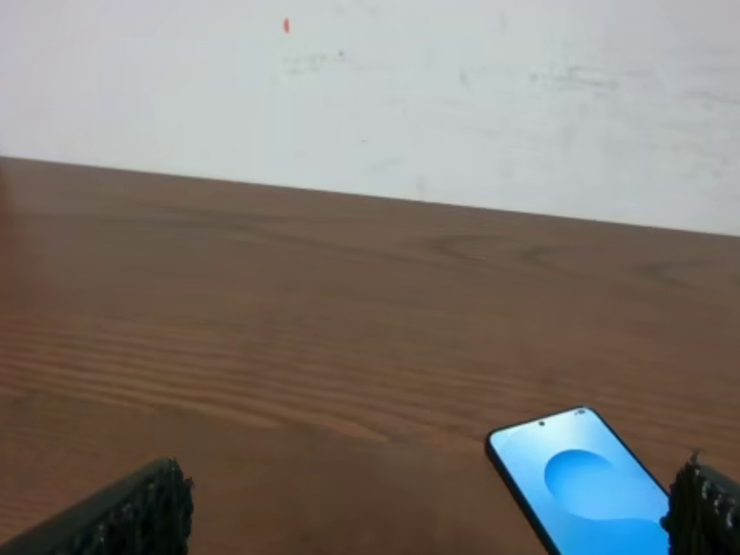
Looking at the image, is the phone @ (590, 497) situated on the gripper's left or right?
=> The phone @ (590, 497)? right.
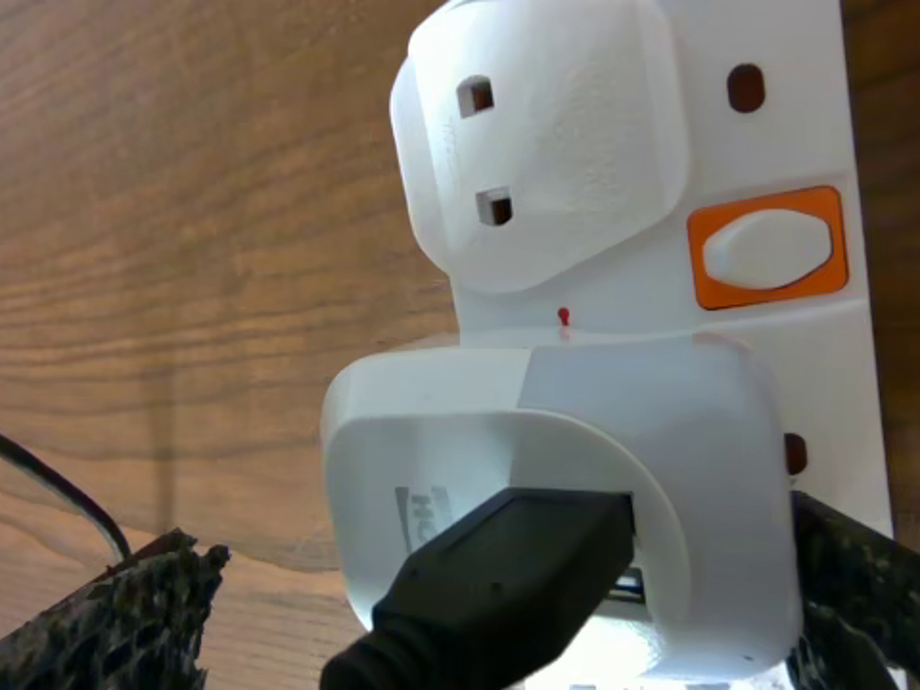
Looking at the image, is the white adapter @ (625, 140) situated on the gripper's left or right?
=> The white adapter @ (625, 140)? right.
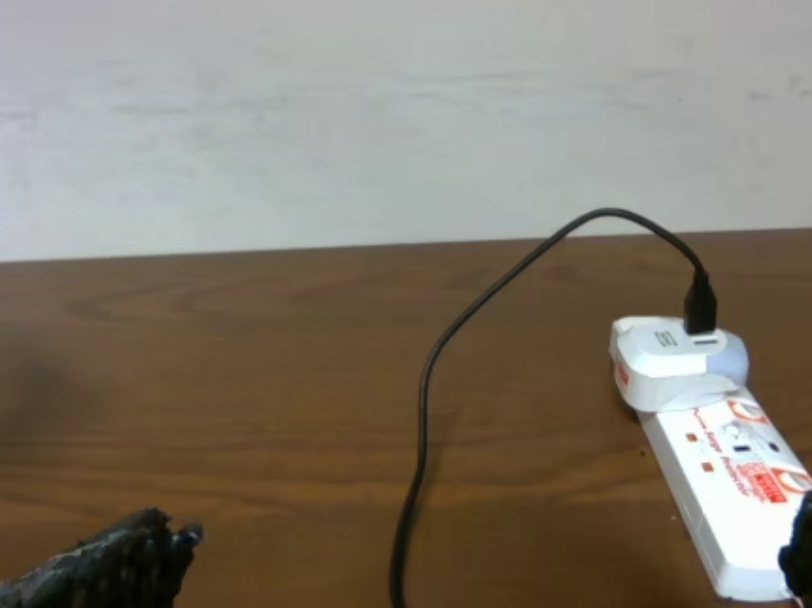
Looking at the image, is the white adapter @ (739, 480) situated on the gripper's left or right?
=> The white adapter @ (739, 480)? right.
